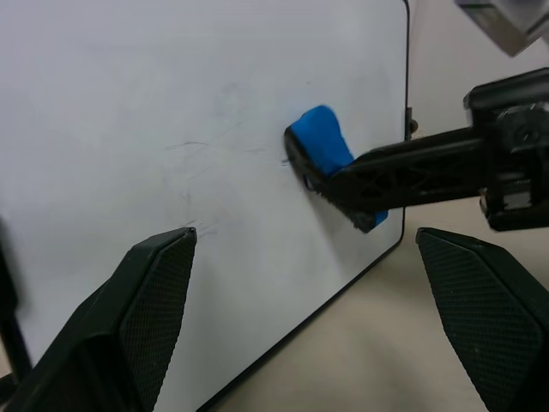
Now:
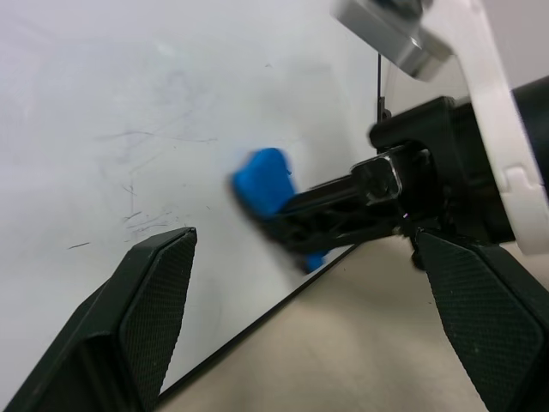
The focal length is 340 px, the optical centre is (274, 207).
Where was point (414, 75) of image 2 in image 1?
moved
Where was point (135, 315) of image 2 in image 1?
on the gripper
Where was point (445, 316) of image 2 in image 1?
on the gripper
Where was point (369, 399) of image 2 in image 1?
out of view
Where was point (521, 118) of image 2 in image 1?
out of view
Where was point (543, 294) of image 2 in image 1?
on the gripper
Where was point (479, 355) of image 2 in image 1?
on the gripper
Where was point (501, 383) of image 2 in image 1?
on the gripper
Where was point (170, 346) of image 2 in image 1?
on the gripper
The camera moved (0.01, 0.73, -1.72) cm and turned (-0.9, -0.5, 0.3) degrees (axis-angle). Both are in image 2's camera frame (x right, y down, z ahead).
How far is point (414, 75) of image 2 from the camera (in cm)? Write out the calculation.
Match in image 1: it moved, so can't triangulate
Estimated depth ≈ 11.5 cm
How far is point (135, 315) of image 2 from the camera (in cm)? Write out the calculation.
Match in image 1: it moves with the camera, so can't triangulate
Estimated depth ≈ 6.4 cm
